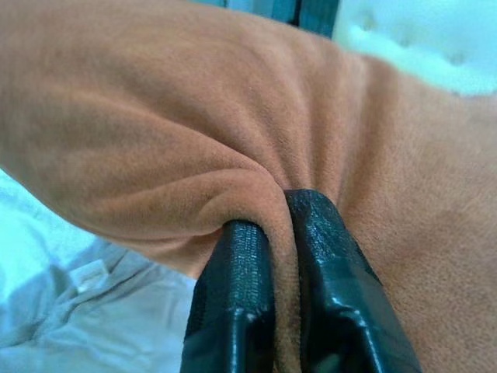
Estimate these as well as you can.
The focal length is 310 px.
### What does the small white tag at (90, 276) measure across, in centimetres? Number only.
3.9

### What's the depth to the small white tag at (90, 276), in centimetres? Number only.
36.4

